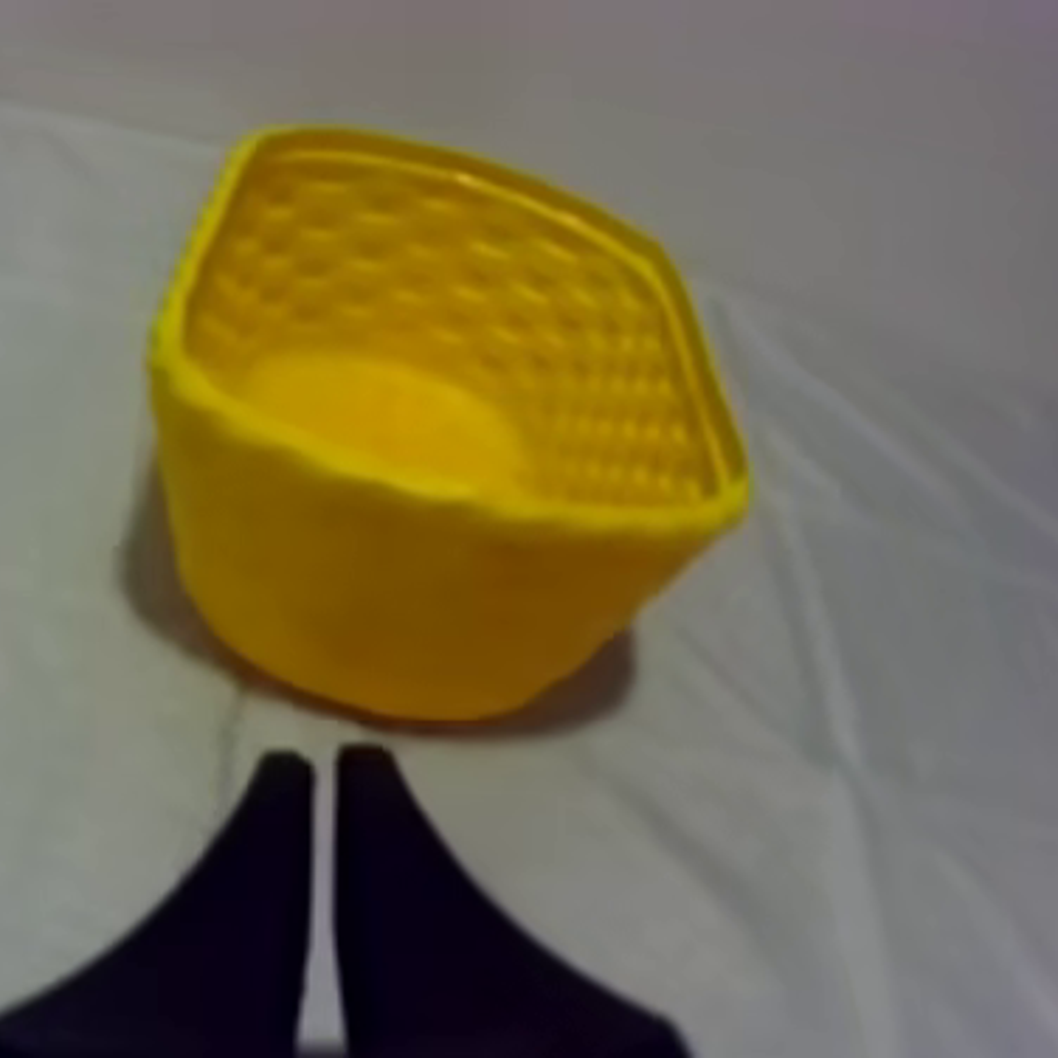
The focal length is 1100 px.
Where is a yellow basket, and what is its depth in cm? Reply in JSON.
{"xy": [460, 527], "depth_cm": 27.4}
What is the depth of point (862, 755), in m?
0.392
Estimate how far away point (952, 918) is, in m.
0.343
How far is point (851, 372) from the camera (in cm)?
62.3
